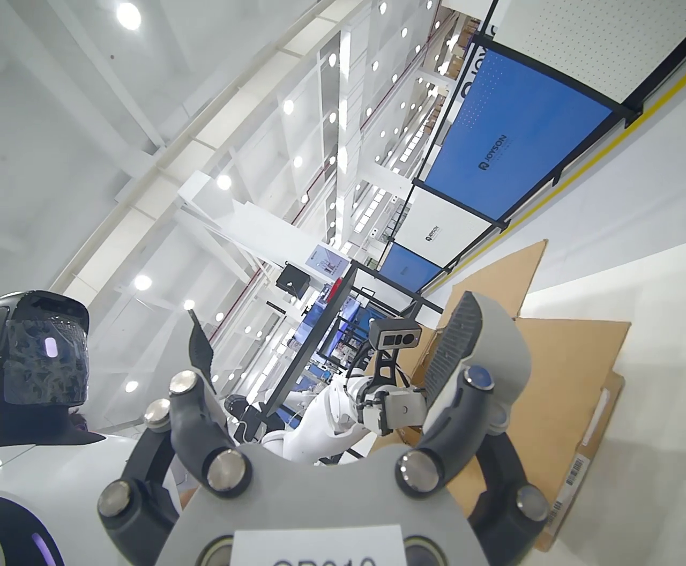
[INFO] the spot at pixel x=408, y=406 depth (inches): 12.3
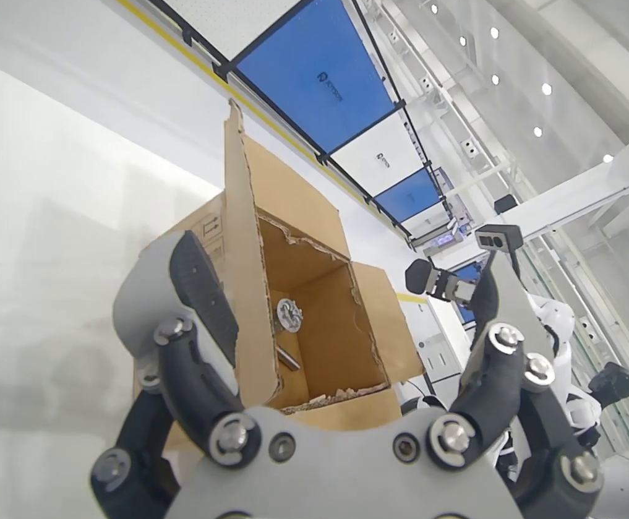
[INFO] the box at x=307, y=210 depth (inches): 20.1
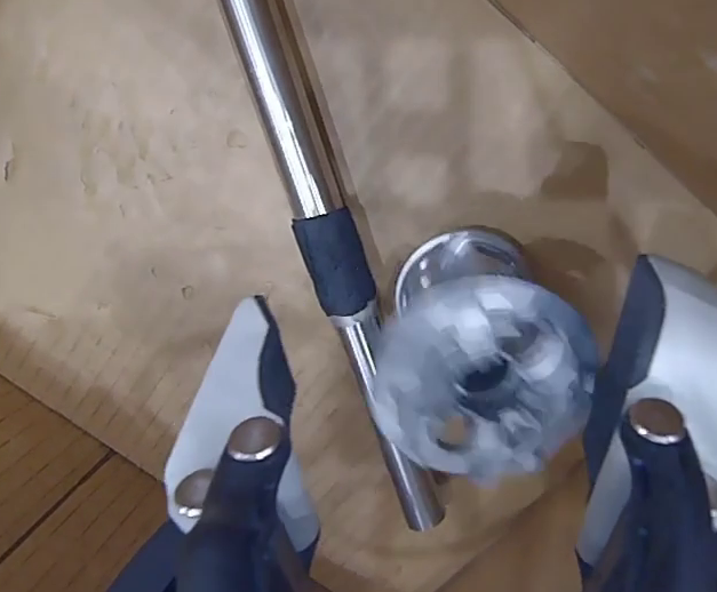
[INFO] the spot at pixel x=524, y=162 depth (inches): 6.8
